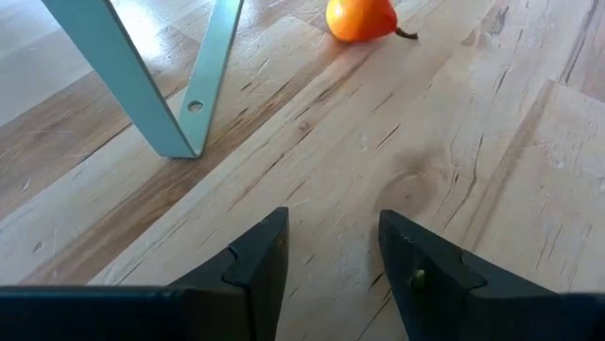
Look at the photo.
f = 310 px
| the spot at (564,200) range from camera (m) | 0.116 |
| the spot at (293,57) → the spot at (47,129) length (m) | 0.113 |
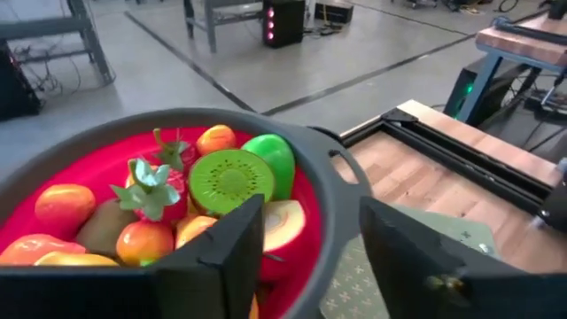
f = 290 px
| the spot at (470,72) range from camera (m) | 1.838 |
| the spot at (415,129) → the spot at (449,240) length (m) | 0.611 |
